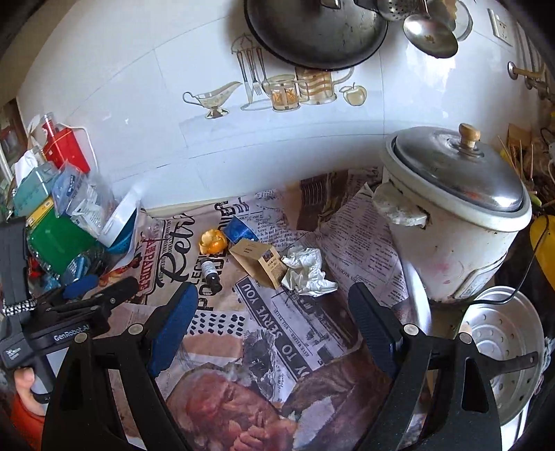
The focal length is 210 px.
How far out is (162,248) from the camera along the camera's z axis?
0.475 m

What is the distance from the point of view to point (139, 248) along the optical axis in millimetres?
493

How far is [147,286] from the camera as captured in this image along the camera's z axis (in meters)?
0.394

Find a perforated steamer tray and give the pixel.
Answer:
(500, 350)

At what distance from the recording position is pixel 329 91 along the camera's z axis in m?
0.311

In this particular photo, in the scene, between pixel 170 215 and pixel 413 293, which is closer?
pixel 413 293

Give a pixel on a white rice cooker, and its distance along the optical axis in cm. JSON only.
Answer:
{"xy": [454, 212], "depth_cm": 13.8}

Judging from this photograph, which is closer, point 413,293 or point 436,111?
point 413,293

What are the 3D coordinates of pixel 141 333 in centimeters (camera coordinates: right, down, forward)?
(-5.2, 4.2, 6.7)

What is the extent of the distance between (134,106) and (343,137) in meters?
0.460

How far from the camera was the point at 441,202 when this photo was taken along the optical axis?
5.80 inches

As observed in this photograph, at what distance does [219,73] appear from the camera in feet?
0.998

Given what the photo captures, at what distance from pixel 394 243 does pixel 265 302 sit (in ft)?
0.697

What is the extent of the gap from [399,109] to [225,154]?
36.7 centimetres

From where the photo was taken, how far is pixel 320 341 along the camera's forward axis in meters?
0.261

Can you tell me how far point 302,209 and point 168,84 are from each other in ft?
1.302

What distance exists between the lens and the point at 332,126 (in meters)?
0.357

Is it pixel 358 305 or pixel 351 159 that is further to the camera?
pixel 351 159

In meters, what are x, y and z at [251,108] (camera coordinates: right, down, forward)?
(-0.038, -0.226, 0.352)
